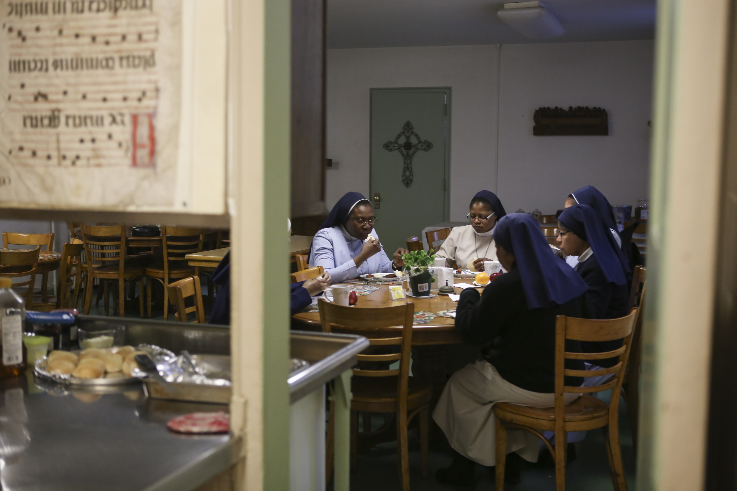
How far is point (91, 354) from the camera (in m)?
1.518
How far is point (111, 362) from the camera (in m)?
1.464
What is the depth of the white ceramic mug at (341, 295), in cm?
294.1
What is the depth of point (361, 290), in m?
3.494
